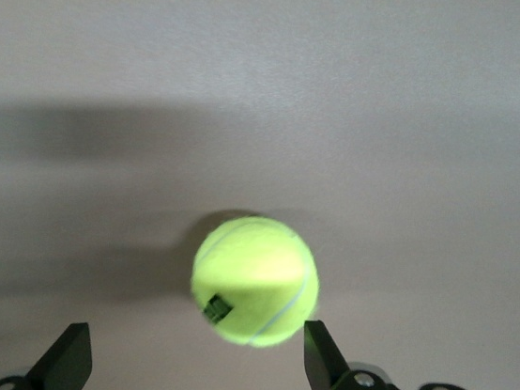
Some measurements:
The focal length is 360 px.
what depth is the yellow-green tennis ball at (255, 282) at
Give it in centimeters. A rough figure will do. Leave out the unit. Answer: 18
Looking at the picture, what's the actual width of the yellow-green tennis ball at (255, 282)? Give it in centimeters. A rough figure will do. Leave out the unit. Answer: 7
